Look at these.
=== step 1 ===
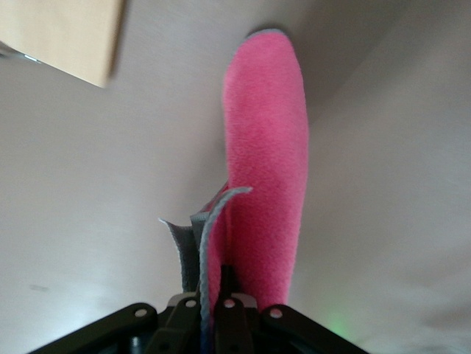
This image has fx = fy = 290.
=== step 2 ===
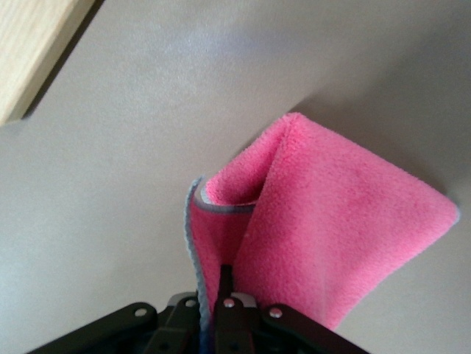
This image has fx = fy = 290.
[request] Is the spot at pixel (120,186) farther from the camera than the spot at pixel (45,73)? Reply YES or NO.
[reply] YES.
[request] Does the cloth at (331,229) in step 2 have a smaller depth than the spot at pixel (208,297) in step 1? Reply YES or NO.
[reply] NO.
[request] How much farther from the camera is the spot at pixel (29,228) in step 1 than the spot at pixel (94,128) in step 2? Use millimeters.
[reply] 247 mm.
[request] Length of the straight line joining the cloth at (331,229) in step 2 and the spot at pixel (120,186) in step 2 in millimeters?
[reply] Around 146 mm.
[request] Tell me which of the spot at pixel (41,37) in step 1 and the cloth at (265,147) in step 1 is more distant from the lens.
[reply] The spot at pixel (41,37) in step 1.
